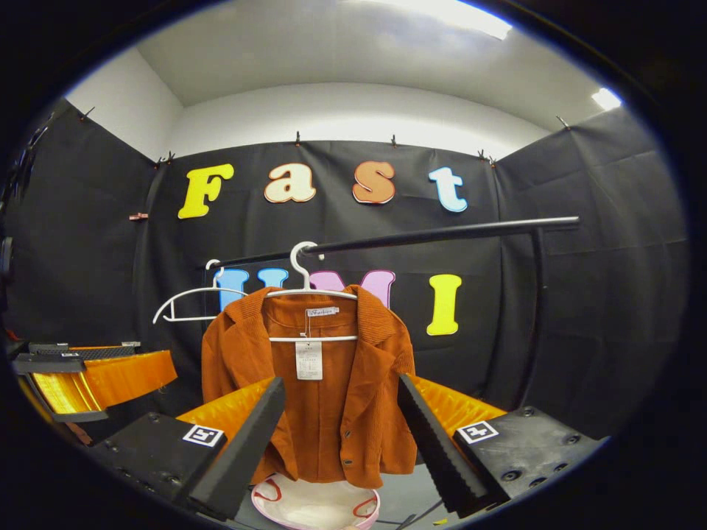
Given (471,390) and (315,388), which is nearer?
(315,388)

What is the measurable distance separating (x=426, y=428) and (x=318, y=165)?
1.16 m

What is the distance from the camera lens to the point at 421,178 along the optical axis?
43.76 inches

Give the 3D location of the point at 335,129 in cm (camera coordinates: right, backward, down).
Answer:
(-11.3, -144.9, -113.2)

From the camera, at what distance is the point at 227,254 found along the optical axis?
87.8 cm

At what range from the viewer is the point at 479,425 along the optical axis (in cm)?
6.6

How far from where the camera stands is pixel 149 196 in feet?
2.41

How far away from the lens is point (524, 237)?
3.335 ft

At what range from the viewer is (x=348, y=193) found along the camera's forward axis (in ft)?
3.40

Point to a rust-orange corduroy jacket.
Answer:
(314, 390)

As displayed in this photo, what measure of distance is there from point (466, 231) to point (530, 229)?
0.09 meters

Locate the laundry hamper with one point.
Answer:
(314, 508)

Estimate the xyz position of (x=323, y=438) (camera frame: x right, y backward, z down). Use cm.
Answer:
(-5.4, -35.7, 40.9)

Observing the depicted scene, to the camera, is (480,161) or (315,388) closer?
(315,388)

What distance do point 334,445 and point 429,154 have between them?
1.50m

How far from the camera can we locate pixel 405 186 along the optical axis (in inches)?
42.69

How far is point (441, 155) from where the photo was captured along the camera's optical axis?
1188 mm

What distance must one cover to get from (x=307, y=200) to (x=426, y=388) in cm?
99.8

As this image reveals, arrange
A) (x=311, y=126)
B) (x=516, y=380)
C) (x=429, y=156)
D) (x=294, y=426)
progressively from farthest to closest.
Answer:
(x=311, y=126) → (x=429, y=156) → (x=516, y=380) → (x=294, y=426)

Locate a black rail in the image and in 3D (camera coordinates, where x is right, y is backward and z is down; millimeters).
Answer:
[440, 235], at (116, -295, -44)

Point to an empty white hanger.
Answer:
(189, 303)
